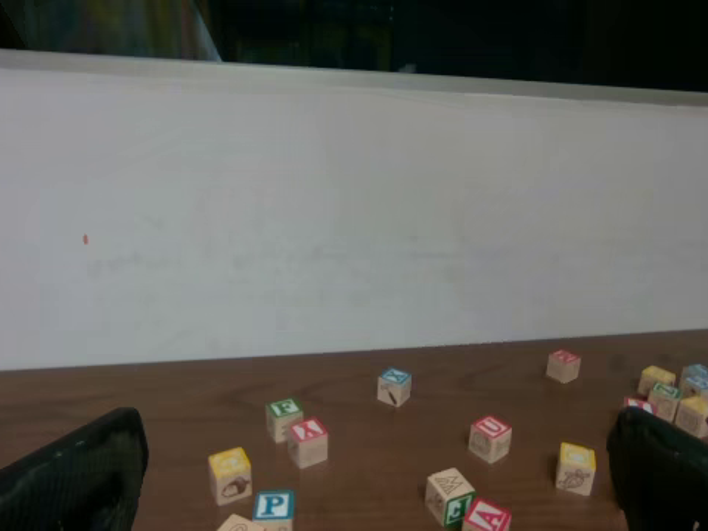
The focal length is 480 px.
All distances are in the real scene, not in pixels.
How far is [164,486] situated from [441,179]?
472mm

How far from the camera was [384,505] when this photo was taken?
16.36 inches

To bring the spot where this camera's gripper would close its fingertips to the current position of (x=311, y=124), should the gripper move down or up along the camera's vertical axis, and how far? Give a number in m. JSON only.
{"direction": "up", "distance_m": 0.207}

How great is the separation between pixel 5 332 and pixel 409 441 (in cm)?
50.8

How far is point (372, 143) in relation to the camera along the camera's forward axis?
2.002 ft

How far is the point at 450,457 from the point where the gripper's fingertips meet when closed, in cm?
42.2

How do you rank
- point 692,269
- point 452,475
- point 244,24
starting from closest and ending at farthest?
point 452,475
point 244,24
point 692,269

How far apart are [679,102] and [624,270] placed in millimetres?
255

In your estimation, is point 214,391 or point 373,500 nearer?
point 373,500

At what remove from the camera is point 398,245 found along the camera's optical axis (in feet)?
2.149

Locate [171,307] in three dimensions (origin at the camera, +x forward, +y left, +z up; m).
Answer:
(0.628, 0.234, -0.054)

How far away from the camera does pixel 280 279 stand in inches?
25.22

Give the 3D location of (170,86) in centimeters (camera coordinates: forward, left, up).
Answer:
(55.5, 21.0, 20.5)

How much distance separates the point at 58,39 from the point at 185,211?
0.778 feet

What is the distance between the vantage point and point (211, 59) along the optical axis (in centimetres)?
59.1

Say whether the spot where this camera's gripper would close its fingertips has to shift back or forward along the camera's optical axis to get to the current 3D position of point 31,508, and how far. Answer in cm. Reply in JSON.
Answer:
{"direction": "back", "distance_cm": 2.7}

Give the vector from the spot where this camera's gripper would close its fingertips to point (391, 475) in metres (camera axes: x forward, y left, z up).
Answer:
(0.356, -0.033, -0.165)

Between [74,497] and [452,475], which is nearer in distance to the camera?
[74,497]

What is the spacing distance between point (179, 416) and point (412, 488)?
0.871ft

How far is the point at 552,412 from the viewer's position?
55.3 cm

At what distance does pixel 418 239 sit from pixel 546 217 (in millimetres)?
194

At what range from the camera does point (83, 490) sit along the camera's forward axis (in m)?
0.079

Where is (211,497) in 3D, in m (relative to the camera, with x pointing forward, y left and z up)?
(0.421, 0.124, -0.202)

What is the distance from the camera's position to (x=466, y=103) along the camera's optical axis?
616 millimetres

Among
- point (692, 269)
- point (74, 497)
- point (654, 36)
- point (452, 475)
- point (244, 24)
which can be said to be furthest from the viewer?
point (692, 269)

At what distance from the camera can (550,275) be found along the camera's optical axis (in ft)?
2.324
